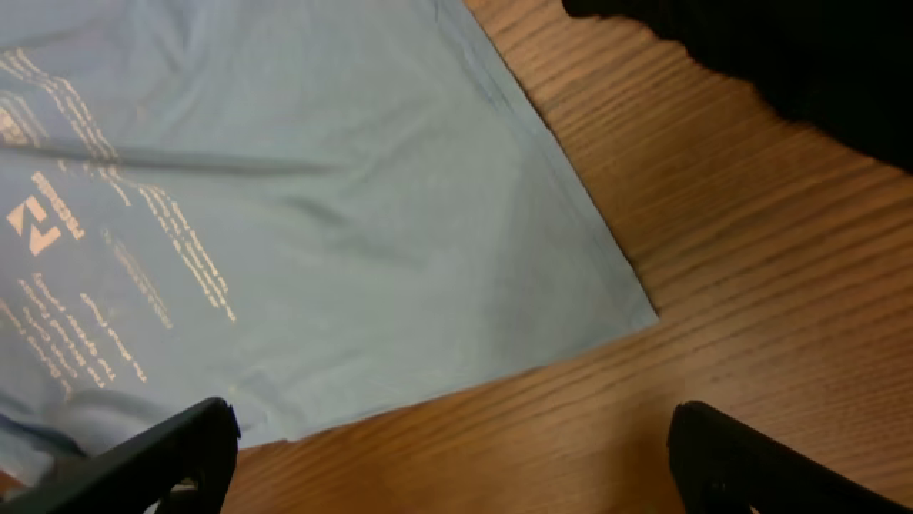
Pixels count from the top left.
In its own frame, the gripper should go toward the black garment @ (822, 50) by 6 inches right and 3 inches up.
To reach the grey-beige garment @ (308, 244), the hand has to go left.
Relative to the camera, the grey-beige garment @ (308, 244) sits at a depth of 12 inches.
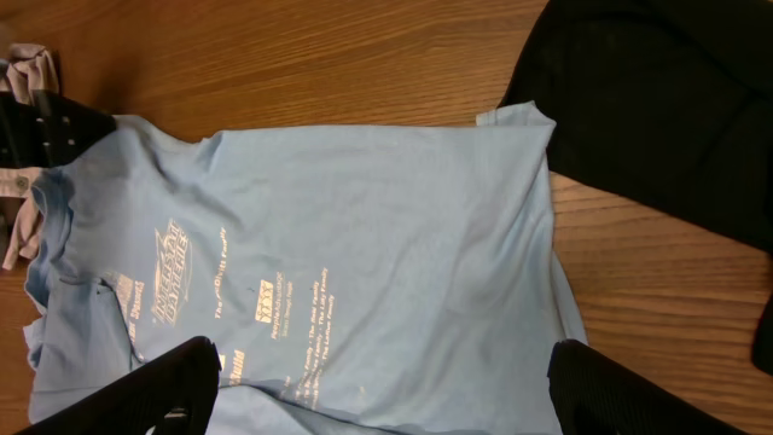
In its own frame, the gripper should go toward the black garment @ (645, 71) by 7 inches right and 2 inches up.
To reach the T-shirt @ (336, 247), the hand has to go left.
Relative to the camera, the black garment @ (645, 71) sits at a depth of 10 inches.
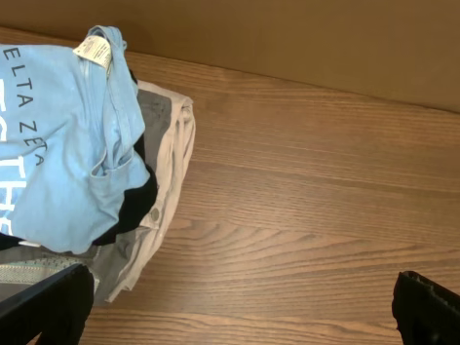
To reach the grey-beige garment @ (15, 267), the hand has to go left.
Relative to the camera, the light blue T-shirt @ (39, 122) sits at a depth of 11 inches.
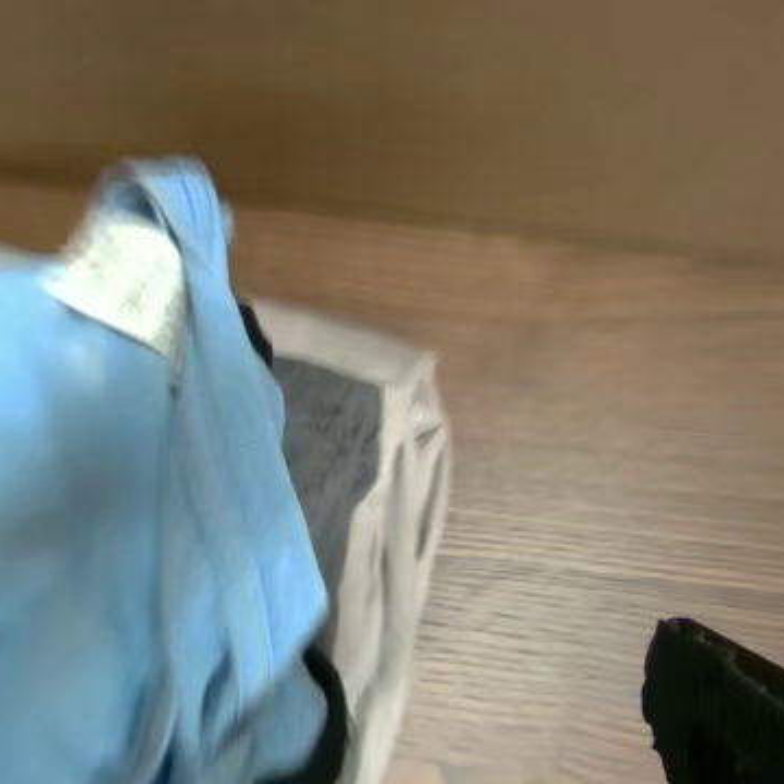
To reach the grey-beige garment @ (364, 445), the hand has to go right.
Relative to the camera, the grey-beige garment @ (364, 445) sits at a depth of 10 inches.
